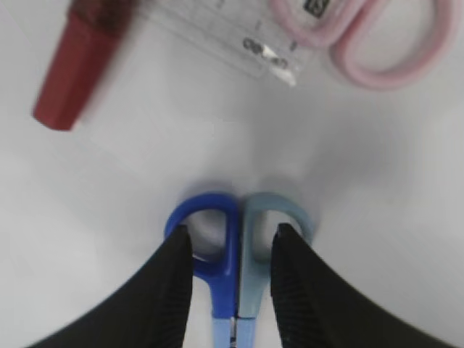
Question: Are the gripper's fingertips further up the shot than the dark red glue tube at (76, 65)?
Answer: no

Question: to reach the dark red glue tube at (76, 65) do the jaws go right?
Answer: no

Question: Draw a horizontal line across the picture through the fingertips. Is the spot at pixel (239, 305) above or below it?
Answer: below

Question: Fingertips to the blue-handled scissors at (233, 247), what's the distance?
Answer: 7 millimetres

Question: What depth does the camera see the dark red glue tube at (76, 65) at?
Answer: 93 millimetres

